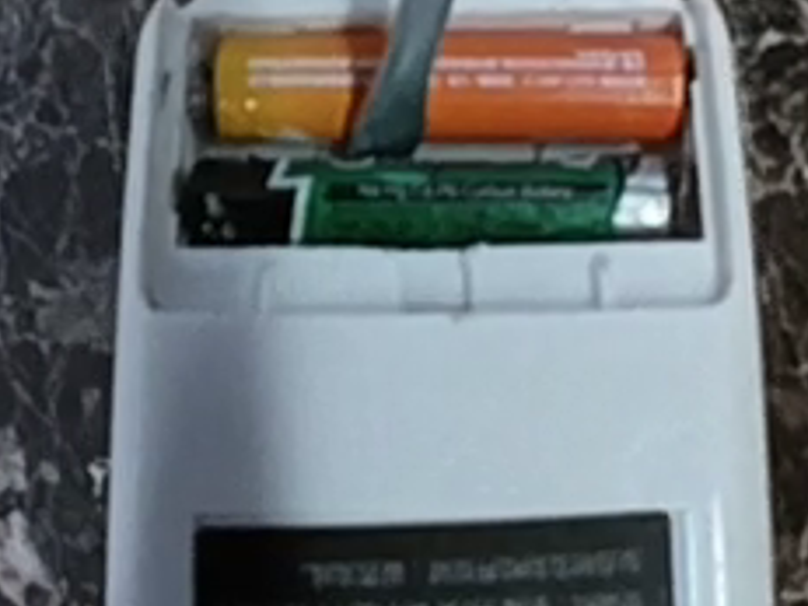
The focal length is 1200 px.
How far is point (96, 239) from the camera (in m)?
0.146
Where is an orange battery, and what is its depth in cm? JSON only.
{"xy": [285, 85], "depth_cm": 10.4}
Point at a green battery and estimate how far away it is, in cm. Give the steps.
Position in the image: (239, 197)
Edges: (180, 200), (669, 204)
Size in the image = √((669 - 180)² + (204 - 200)²) = 489 px
Real size ≈ 4.2 cm
Distance from the camera = focal length × real size / size in the image = 1200 × 4.2 / 489 = 10.3 cm
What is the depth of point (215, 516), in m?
0.089
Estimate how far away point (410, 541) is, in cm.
8.8
